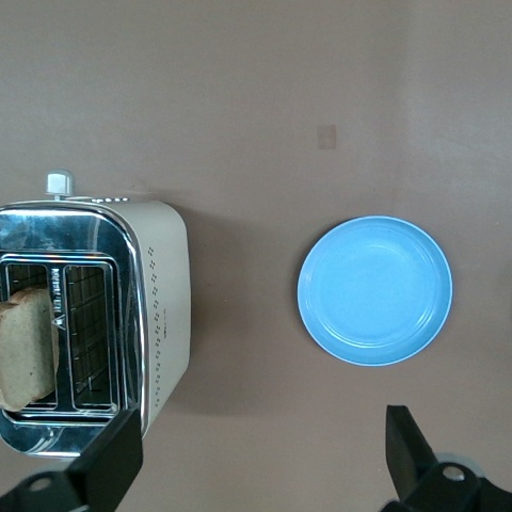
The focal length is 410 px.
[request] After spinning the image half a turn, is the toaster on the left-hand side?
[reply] No
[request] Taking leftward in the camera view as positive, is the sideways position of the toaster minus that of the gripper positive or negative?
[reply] Positive
